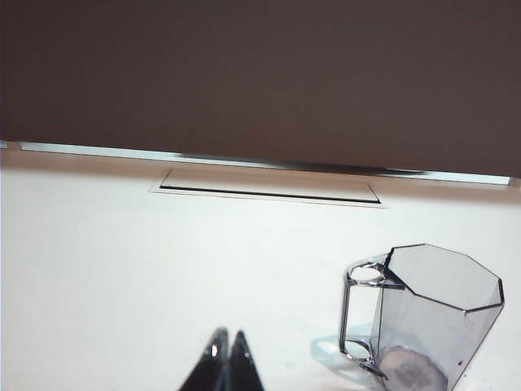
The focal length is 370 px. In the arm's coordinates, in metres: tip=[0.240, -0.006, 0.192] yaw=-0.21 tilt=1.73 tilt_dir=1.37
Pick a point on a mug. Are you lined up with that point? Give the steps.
Mug: at (429, 345)
Where the gripper would land, going straight down: below the image
Offset right in the image ≈ 0.122 m
Offset up in the image ≈ 0.122 m
Image right, in the arm's axes = (cos(yaw), sin(yaw)) = (cos(-0.21), sin(-0.21)) = (0.978, -0.208)
Image up, in the arm's axes = (-sin(yaw), cos(yaw)) = (0.208, 0.978)
Move = offset right * image right + offset up * image up = 0.122 * (0.978, -0.208) + 0.122 * (0.208, 0.978) = (0.145, 0.094) m
Goal = tip + move = (0.240, -0.006) + (0.145, 0.094) = (0.385, 0.088) m
Length of the move = sqrt(0.145^2 + 0.094^2) = 0.173 m
Lined up (within 0.02 m)? 0.173 >= 0.02, so no
